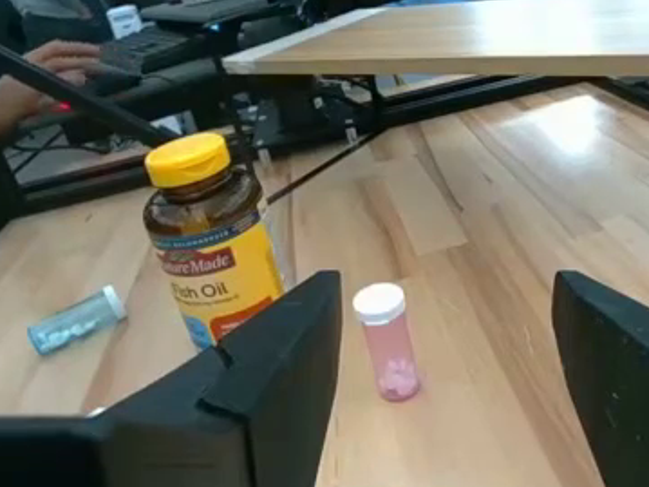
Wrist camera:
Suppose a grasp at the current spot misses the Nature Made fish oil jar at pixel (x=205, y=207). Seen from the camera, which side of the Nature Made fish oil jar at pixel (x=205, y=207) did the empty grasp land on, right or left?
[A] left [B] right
[B] right
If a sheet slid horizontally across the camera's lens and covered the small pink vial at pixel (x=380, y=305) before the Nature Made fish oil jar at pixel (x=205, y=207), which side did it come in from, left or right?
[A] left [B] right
[B] right
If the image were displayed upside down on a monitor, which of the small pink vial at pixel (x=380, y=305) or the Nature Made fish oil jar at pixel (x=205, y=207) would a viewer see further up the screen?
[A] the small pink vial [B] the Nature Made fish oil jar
[A] the small pink vial
